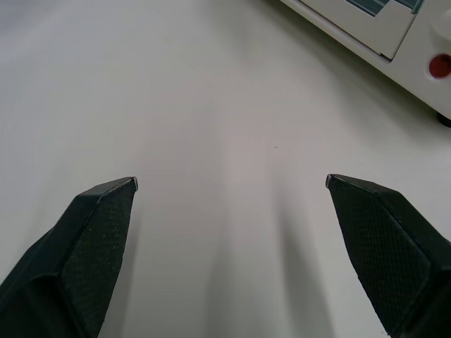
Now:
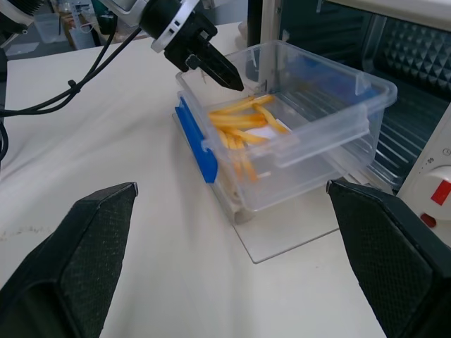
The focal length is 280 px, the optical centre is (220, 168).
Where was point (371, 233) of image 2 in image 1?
on the gripper
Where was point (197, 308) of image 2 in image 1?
hidden
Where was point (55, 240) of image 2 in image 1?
on the gripper
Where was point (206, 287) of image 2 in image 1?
hidden
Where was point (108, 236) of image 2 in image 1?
on the gripper
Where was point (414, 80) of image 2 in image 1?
out of view
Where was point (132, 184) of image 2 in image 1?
on the gripper
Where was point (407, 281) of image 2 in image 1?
on the gripper
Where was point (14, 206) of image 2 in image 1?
out of view
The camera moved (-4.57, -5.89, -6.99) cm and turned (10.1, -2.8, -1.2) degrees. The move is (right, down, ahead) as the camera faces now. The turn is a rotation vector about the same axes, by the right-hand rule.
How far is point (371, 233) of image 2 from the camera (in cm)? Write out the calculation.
In image 1: it moves with the camera, so can't triangulate
Estimated depth ≈ 7.4 cm
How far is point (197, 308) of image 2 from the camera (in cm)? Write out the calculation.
In image 1: hidden, so can't triangulate
Estimated depth ≈ 21.4 cm
